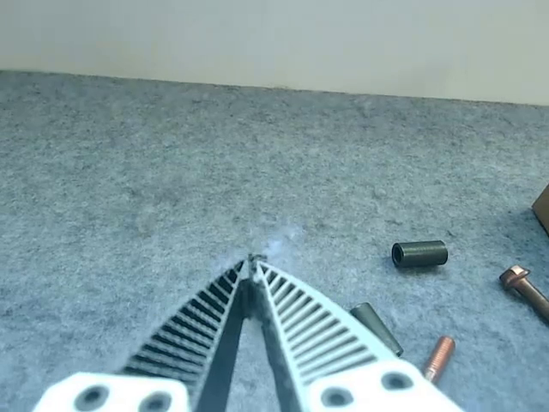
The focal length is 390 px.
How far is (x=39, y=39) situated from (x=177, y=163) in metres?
0.227

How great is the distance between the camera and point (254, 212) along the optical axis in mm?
305

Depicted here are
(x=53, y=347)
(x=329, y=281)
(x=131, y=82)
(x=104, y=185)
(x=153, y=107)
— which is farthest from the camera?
(x=131, y=82)

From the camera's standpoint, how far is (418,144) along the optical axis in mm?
388

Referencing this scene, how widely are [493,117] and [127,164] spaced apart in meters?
0.395

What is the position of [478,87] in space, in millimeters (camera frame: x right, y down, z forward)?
(238, -138, 453)

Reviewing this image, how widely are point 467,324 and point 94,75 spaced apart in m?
0.435

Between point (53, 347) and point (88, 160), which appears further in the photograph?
point (88, 160)

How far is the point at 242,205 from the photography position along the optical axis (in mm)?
309

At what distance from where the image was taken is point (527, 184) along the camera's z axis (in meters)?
0.358

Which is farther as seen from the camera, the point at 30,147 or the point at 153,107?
the point at 153,107

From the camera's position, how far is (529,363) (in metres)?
0.233

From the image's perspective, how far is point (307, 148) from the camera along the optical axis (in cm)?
37.1

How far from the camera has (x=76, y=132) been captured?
1.177ft

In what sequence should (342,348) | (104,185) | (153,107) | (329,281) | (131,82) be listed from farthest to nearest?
(131,82)
(153,107)
(104,185)
(329,281)
(342,348)

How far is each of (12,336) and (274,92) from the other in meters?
0.335

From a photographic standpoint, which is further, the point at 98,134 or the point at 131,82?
the point at 131,82

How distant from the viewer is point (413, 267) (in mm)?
273

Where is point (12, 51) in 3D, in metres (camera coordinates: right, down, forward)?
(-0.285, -0.167, 0.418)

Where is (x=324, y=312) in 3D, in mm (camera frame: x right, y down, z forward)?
(13, 28, 102)

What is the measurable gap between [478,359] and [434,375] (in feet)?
0.125

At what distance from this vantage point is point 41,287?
0.244 metres

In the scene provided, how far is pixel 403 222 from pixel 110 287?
8.68 inches
